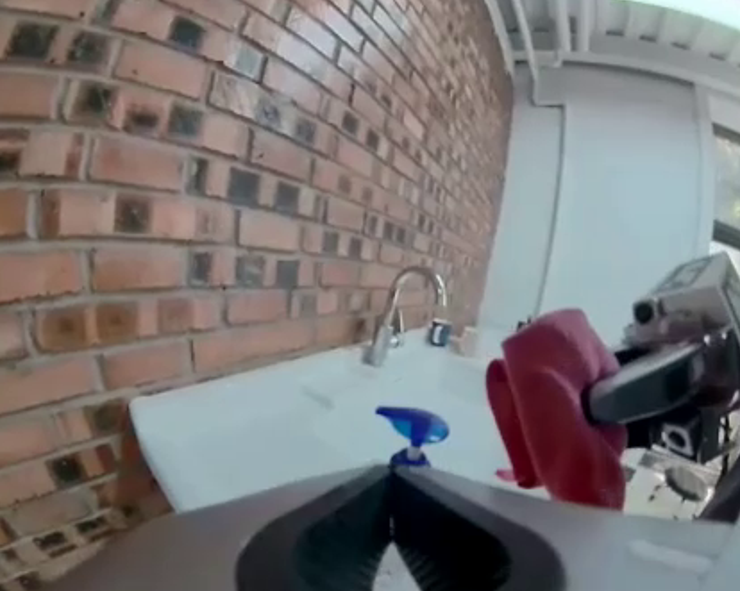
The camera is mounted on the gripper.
Compare the depth of point (227,218) and point (170,147). Which is farther?
point (227,218)

Can you tell how far point (390,366) is from the camera? Report lengths in inches.
26.1 in

How far does point (260,406) lie from the point of view of this shot? Report lengths in inches.
15.1 in

How far away from the viewer does point (626,295) sit? Report lengths in inches.
47.8 in

